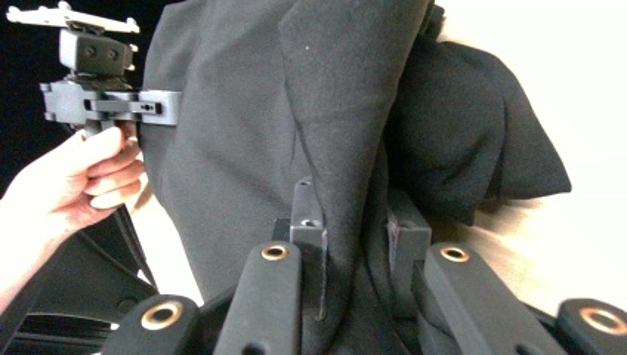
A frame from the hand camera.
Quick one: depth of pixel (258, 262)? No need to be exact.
About 7cm.
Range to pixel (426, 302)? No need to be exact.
About 7cm.
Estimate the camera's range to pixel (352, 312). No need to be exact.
About 8cm.
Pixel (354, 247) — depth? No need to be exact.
About 8cm.
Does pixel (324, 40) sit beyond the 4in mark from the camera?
Nope.
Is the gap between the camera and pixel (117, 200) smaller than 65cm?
Yep.
